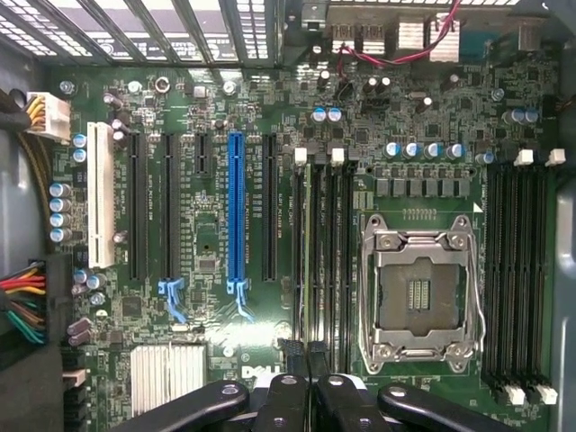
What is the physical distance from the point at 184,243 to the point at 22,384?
0.347 ft

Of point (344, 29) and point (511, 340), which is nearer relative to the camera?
point (344, 29)

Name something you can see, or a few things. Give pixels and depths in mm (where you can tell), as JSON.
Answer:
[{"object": "ram", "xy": [307, 258]}, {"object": "motherboard", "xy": [208, 252], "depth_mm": 225}, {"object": "processor socket", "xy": [418, 288], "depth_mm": 226}, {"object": "white end latches", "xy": [301, 155], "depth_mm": 206}]

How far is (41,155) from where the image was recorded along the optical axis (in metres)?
0.212

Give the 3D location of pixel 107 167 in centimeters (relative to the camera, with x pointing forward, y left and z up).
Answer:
(21.2, 10.8, 3.1)

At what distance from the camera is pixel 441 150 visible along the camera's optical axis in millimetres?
226

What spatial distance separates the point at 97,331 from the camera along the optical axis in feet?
0.735

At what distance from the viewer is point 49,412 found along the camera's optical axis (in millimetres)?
189

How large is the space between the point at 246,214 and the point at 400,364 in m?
0.140

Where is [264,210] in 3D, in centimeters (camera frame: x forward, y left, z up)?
(22.2, 1.4, 0.6)

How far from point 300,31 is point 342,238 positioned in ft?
0.416

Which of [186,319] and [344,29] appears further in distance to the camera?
[186,319]

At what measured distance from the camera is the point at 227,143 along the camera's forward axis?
0.223 meters

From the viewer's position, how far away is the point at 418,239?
224mm

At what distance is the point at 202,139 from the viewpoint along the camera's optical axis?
0.213 meters

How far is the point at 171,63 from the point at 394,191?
159 mm

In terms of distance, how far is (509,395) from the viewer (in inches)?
8.57
